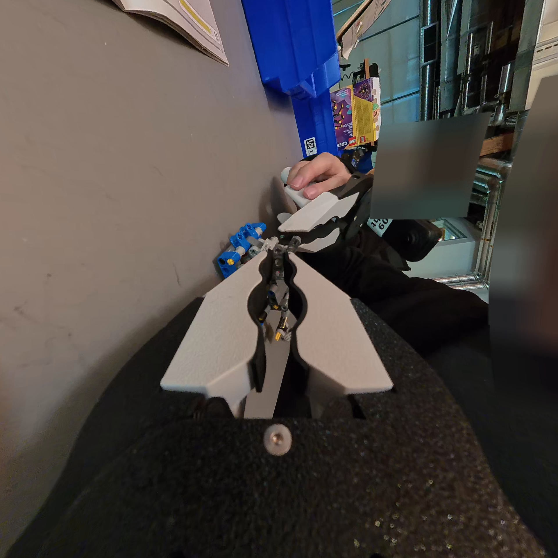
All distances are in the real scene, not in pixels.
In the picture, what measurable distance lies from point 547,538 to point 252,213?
33.4 centimetres

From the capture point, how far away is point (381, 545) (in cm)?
3.8

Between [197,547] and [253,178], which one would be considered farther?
[253,178]

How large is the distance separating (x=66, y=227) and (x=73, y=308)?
31mm

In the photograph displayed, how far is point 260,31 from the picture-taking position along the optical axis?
0.30 metres

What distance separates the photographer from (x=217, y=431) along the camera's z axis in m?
0.05

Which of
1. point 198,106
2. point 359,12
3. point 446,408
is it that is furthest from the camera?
point 359,12

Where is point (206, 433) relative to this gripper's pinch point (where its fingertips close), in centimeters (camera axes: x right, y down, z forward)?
(-1.6, 4.8, -10.2)

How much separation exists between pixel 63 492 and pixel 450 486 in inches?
2.92

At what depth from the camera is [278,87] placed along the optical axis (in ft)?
1.19

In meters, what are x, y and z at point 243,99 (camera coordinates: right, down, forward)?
(-0.039, -0.197, 0.258)

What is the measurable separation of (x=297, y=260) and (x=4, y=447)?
0.12 m

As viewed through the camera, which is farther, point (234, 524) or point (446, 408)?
point (446, 408)

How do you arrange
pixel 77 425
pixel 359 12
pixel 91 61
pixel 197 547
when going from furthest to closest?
1. pixel 359 12
2. pixel 91 61
3. pixel 77 425
4. pixel 197 547

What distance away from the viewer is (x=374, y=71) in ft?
7.06

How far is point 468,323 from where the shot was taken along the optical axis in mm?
314

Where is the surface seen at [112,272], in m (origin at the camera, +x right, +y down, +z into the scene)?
(-0.073, -0.003, 0.104)

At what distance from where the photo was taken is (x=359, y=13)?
29.88 inches

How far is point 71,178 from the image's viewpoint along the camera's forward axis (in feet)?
0.30

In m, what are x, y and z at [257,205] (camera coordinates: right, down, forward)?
(-0.024, -0.083, 0.263)

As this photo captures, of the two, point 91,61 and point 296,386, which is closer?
point 91,61

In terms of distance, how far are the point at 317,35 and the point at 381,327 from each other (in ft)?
1.20

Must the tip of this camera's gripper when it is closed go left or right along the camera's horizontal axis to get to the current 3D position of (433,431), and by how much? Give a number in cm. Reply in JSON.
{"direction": "right", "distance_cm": 3.6}

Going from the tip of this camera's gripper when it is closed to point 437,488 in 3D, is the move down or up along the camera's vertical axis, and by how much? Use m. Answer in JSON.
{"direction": "down", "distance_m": 0.053}

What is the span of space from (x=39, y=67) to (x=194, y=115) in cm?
9.9

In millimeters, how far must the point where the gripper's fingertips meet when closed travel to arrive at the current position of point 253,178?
149

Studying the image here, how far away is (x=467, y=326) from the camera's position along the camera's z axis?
1.020ft
